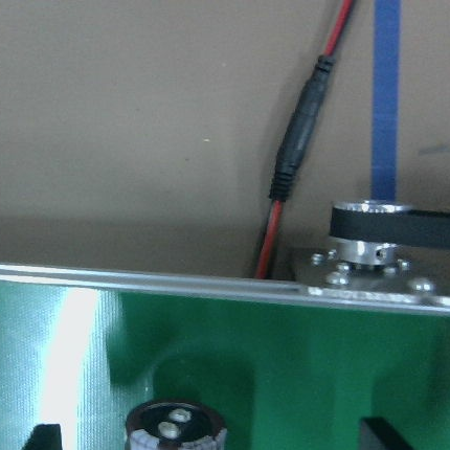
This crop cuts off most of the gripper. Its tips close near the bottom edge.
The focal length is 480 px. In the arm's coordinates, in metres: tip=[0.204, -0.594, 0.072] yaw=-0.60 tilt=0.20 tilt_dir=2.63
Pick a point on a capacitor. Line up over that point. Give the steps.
Capacitor: pixel (176, 439)
Spot straight below the gripper: (207, 429)
Offset right in the picture ~ -0.008 m
Offset up in the picture ~ 0.003 m
Picture right, in the arm's axes = (cos(yaw), sin(yaw)) = (cos(-0.60), sin(-0.60)) = (0.825, -0.565)
Picture up, in the arm's axes = (-sin(yaw), cos(yaw)) = (0.565, 0.825)
Move = offset right * picture right + offset up * picture up = -0.008 * (0.825, -0.565) + 0.003 * (0.565, 0.825) = (-0.005, 0.007) m
Goal = tip + move = (0.204, -0.594) + (-0.005, 0.007) = (0.199, -0.587) m
Distance to move = sqrt((-0.005)**2 + 0.007**2) = 0.009 m
Already lined up (within 0.02 m)? 0.009 < 0.02, so yes
